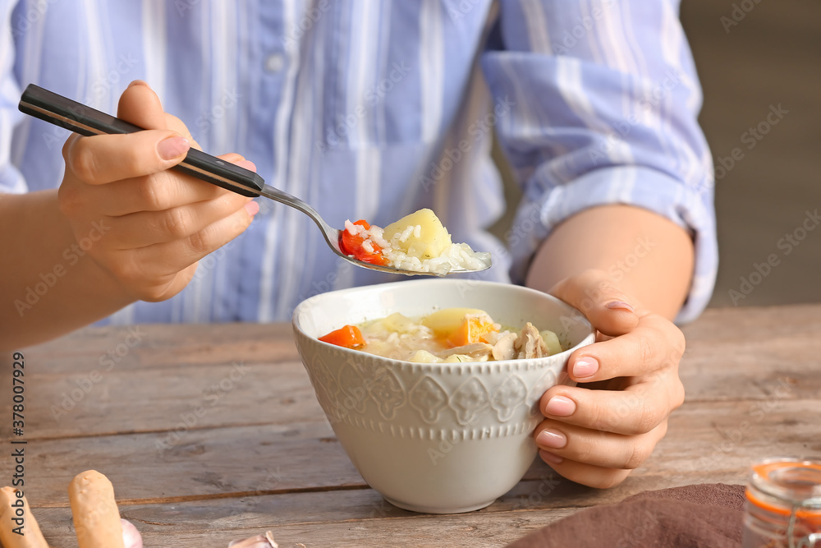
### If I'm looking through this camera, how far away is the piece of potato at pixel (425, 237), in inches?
20.5 in

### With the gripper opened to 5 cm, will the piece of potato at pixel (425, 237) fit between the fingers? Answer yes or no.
Yes

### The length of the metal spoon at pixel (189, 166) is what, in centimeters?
19.9 cm

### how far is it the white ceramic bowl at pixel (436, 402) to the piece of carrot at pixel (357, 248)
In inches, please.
4.2 in

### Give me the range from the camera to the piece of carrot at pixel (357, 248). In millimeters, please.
525 mm

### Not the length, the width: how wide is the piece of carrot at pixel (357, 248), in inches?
0.7 in

